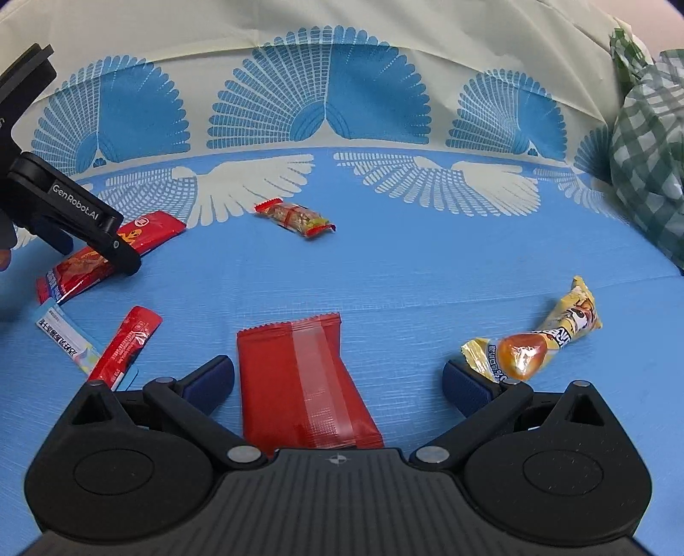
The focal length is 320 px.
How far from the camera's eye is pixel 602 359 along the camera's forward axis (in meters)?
0.15

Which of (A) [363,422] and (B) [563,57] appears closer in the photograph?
(A) [363,422]

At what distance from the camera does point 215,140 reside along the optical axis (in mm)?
336

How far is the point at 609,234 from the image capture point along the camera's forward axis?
0.932 feet

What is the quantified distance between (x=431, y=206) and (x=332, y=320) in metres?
0.18

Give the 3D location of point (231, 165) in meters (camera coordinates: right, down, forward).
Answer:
(-0.123, -0.138, 0.335)

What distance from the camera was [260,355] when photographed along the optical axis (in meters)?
0.14

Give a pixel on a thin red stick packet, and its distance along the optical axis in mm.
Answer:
(126, 344), 148 mm

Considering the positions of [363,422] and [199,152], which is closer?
[363,422]

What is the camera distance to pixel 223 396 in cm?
12.5

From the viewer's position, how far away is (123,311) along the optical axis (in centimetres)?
17.0

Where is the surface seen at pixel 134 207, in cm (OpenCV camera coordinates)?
(-21.4, -8.2, 27.7)

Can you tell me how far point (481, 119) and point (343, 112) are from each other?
0.19 meters

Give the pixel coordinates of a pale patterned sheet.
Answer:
[325,47]

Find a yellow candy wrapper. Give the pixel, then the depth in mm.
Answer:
(543, 347), 133 mm

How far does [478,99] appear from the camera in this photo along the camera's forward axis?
13.77 inches

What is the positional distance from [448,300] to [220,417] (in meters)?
0.14

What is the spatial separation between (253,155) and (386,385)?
31.2 centimetres

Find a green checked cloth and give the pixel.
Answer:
[646, 167]

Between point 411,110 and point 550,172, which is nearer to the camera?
point 411,110

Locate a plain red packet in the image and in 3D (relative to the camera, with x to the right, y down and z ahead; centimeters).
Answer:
(299, 385), at (-1.6, 4.2, 12.9)

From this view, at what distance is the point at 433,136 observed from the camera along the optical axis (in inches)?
14.45
